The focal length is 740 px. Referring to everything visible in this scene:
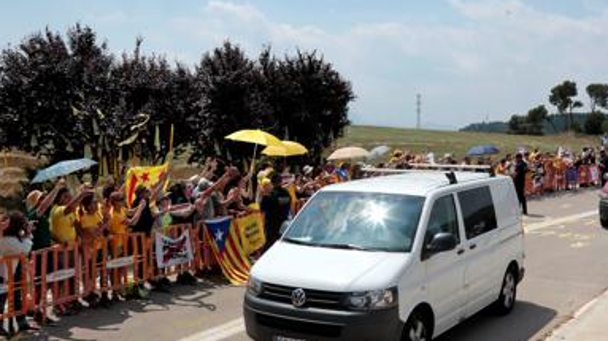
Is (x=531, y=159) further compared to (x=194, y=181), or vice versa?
(x=531, y=159)

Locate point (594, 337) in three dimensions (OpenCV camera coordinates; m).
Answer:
(3.58, 2.05, 8.83)

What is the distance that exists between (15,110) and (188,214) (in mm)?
13413

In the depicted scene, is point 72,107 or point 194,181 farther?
point 72,107

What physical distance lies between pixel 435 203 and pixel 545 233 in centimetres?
1132

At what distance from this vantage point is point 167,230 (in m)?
12.2

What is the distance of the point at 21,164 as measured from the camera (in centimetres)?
3525

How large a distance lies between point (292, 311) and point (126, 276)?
15.4 feet

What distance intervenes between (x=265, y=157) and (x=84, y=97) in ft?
26.3

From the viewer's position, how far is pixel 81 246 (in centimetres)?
1054

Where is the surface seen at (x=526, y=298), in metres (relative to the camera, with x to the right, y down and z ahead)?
(3.49, 2.02, 11.33)

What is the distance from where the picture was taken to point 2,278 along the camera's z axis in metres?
9.35

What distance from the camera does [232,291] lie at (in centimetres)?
1190

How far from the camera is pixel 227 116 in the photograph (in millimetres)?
27035

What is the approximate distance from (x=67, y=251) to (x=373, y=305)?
506 centimetres

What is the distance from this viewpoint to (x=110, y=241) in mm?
11058

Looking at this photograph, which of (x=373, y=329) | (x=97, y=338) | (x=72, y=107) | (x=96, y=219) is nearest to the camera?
(x=373, y=329)

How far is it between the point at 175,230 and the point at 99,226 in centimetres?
167

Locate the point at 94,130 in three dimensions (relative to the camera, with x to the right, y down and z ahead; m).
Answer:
(-6.68, -1.25, 23.91)

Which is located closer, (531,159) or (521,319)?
(521,319)

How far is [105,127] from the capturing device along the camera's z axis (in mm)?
23515

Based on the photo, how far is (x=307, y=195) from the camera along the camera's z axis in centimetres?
1763

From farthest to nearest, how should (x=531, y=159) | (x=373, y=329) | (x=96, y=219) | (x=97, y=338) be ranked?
1. (x=531, y=159)
2. (x=96, y=219)
3. (x=97, y=338)
4. (x=373, y=329)
